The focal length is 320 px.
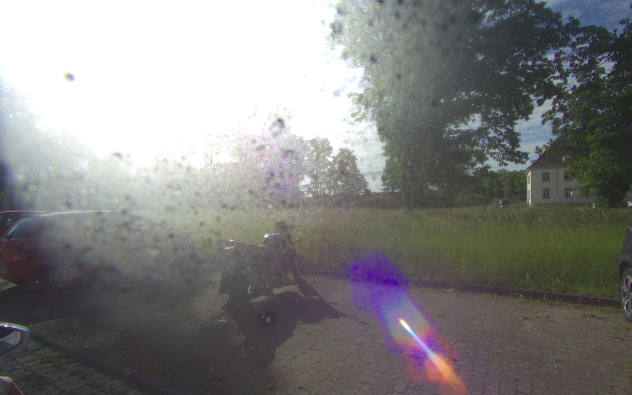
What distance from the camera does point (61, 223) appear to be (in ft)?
20.4

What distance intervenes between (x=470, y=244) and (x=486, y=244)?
0.29 m

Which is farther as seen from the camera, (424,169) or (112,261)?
(424,169)

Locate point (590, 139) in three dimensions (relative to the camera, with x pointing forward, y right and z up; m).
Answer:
(36.21, 30.73, 6.95)

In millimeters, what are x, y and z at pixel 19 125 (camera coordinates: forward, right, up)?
(46629, -42790, 10770)

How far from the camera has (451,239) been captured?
280 inches

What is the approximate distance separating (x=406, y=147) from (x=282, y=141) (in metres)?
43.4

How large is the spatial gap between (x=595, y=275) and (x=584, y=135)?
151 feet

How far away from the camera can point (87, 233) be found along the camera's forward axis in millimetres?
7114

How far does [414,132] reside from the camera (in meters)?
19.2

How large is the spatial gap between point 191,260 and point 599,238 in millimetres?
9550

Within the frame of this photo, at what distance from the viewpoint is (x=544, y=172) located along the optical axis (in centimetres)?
7798

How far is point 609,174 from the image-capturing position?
3766 cm

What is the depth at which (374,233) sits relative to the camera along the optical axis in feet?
28.4

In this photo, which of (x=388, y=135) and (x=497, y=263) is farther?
(x=388, y=135)

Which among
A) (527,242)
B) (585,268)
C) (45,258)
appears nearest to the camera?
(585,268)

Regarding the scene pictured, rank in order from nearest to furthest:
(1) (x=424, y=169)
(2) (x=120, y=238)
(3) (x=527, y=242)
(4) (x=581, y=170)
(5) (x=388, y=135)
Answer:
1. (3) (x=527, y=242)
2. (2) (x=120, y=238)
3. (1) (x=424, y=169)
4. (5) (x=388, y=135)
5. (4) (x=581, y=170)

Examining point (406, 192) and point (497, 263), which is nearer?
point (497, 263)

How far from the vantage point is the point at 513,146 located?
2417cm

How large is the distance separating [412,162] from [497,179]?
10616 mm

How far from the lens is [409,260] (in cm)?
658

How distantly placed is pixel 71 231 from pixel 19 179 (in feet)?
179

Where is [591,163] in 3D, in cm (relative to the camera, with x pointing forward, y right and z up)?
(4004, 3407, 475)
